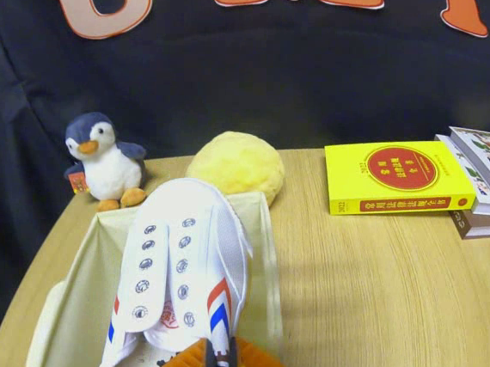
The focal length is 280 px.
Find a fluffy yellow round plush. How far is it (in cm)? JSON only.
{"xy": [235, 163], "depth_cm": 41.8}
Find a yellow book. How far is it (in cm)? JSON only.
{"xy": [401, 176], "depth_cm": 40.8}
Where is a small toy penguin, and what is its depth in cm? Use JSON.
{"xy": [110, 159], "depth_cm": 49.1}
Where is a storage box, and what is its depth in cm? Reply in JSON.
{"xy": [71, 327], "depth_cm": 22.8}
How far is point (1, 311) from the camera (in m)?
0.735
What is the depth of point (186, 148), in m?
0.751
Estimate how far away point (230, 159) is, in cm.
42.0
